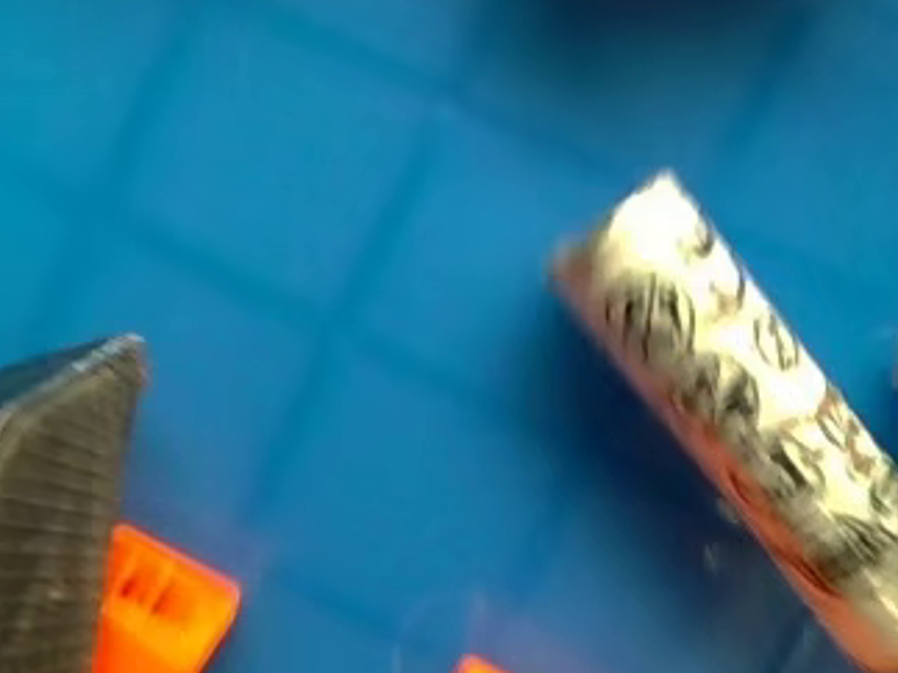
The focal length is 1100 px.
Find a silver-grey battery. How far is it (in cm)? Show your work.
Position in the image: (754, 426)
Edge pixels: (712, 484), (835, 389)
Span in the image = √((835 - 712)² + (484 - 389)²) = 155 px
True span ≈ 1.4 cm
Depth = focal length · true span / span in the image = 1100 · 1.4 / 155 = 9.9 cm
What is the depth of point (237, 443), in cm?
11.3
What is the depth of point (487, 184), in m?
0.111
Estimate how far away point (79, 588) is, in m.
0.084
